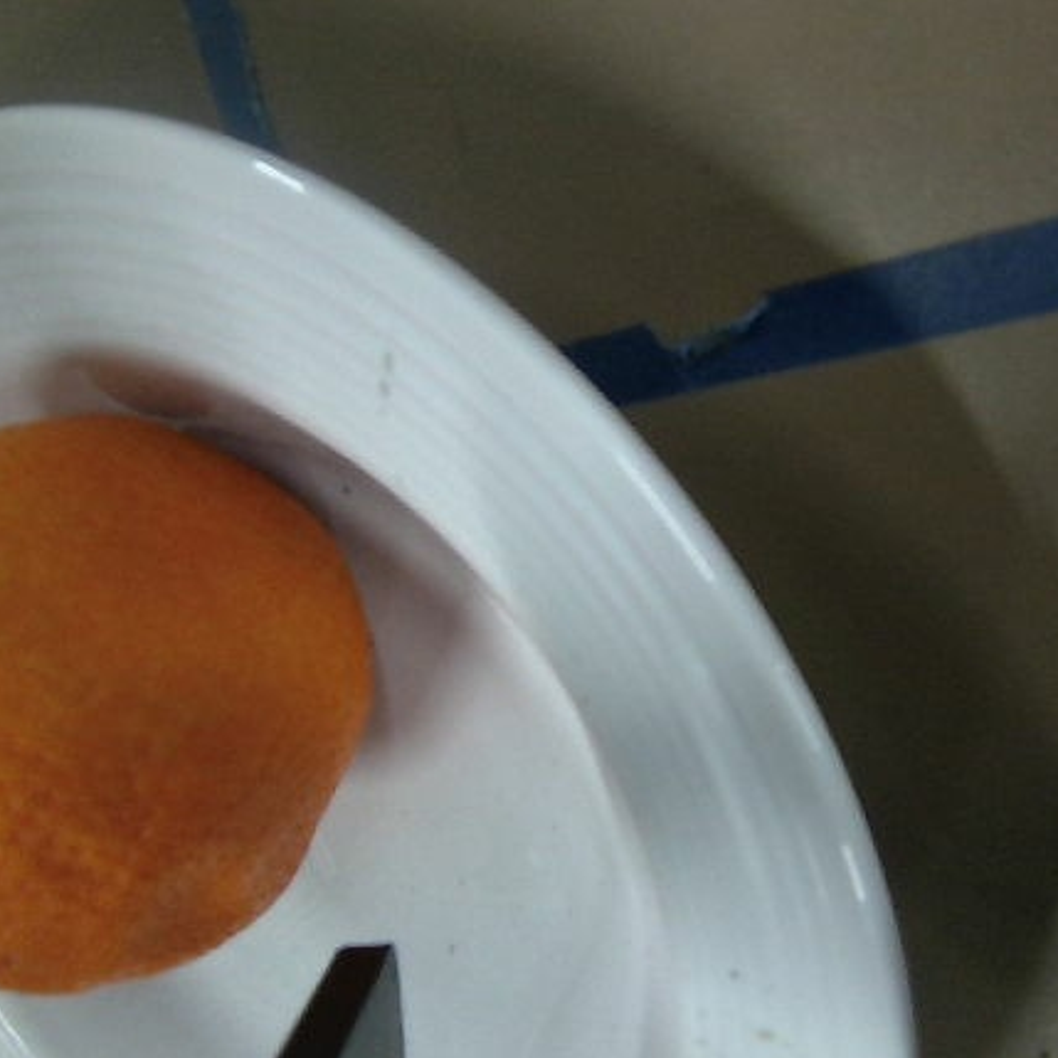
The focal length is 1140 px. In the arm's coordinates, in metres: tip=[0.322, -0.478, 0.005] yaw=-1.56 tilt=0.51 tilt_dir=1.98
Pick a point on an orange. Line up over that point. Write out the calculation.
Orange: at (117, 642)
Spot straight below the gripper: (743, 970)
Gap right in the image ≈ -0.062 m
Gap up in the image ≈ 0.055 m
Image right, in the arm's axes = (cos(yaw), sin(yaw)) = (cos(-1.56), sin(-1.56)) = (0.011, -1.000)
Image up, in the arm's axes = (-sin(yaw), cos(yaw)) = (1.000, 0.011)
Move = gap right × image right + gap up × image up = -0.062 × (0.011, -1.000) + 0.055 × (1.000, 0.011) = (0.054, 0.063) m
Target = tip + move = (0.322, -0.478) + (0.054, 0.063) = (0.376, -0.415) m
Distance to move = √(0.054² + 0.063²) = 0.083 m
Already lined up (within 0.02 m)? 0.083 ≥ 0.02, so no
